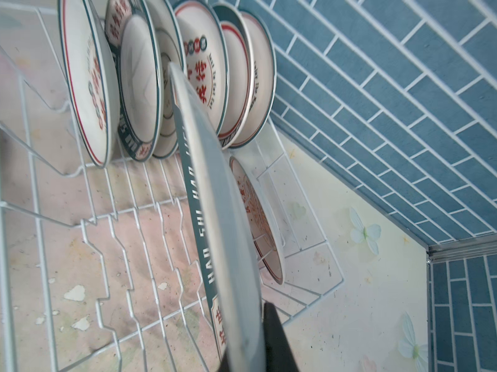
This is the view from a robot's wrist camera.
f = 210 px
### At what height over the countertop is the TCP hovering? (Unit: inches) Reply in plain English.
To bring its tips level with the countertop, the hand must descend 10 inches.

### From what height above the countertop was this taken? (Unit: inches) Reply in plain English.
The lens's height over the countertop is 14 inches.

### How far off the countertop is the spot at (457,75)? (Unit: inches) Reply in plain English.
Measured up from the countertop, the spot at (457,75) is at 11 inches.

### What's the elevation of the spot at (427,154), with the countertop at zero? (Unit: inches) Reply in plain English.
The spot at (427,154) is 6 inches above the countertop.

